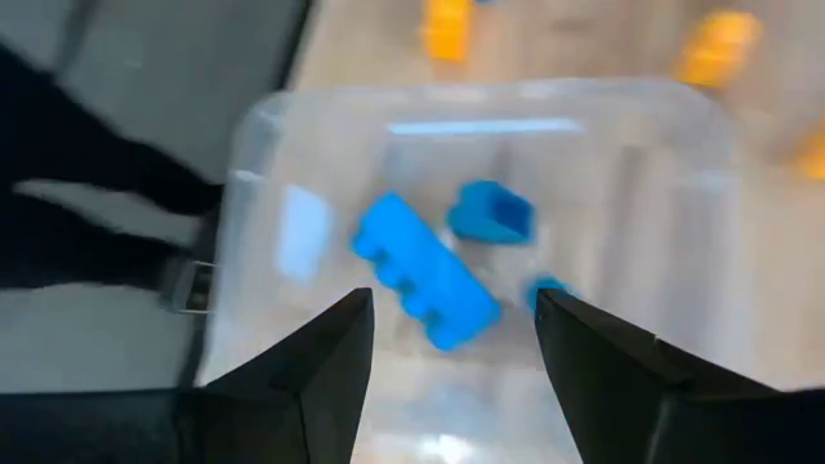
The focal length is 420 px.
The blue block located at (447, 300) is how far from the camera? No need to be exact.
about 32cm
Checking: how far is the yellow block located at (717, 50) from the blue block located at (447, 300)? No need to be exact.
about 28cm
